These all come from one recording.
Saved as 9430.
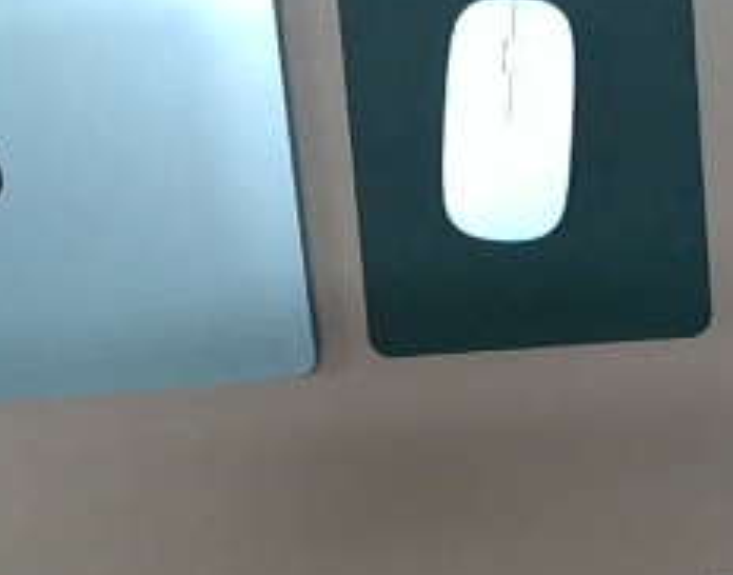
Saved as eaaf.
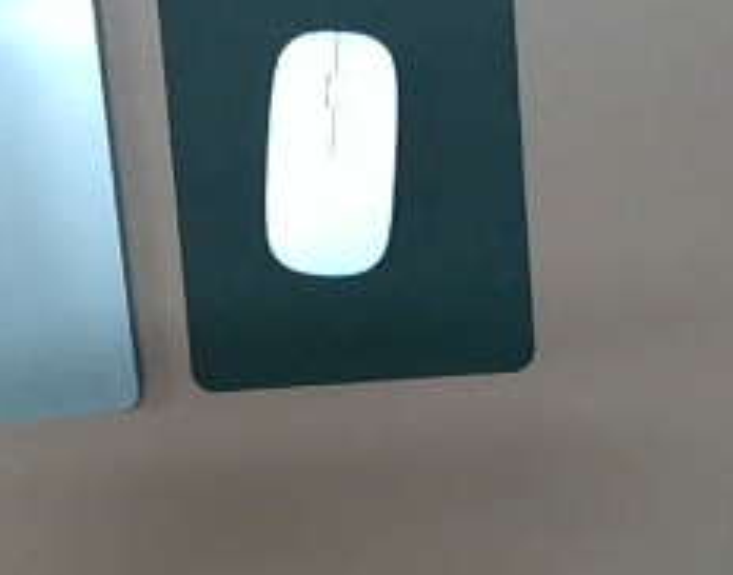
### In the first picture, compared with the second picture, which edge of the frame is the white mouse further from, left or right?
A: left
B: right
A

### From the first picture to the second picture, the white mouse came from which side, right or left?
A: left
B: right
B

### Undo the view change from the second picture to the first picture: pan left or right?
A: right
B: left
A

